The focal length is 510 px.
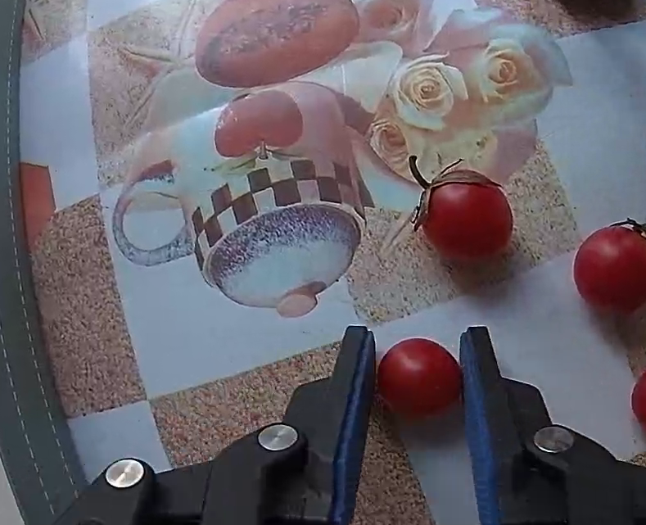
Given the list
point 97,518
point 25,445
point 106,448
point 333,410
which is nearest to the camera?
point 97,518

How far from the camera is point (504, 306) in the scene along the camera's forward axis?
0.127m

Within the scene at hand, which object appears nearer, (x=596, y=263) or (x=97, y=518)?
(x=97, y=518)

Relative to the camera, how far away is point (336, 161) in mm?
139

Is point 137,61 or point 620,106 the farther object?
point 137,61

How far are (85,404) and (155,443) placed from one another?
26mm

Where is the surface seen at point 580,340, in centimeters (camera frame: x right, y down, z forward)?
(6.9, 2.2, 12.3)

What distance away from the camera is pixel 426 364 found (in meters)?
0.114

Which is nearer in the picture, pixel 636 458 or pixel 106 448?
pixel 636 458

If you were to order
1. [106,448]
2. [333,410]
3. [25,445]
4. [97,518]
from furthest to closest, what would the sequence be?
[106,448] → [25,445] → [333,410] → [97,518]

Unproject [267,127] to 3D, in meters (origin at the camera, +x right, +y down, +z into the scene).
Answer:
(-0.017, -0.039, 0.143)

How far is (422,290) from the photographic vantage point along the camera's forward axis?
5.16 inches

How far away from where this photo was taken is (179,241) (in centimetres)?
14.2

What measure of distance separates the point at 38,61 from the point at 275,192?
11.4 cm

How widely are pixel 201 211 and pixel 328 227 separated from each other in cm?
3.7

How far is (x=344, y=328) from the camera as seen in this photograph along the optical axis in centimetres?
13.3

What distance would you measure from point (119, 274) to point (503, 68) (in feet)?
0.428

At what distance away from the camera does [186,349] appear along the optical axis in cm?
13.8

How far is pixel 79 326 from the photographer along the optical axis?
14.4cm

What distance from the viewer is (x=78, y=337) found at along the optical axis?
144mm

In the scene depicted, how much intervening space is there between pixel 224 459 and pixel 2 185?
12.1 cm

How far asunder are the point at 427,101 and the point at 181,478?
116mm

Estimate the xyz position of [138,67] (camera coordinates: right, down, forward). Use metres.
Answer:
(-0.064, -0.062, 0.153)
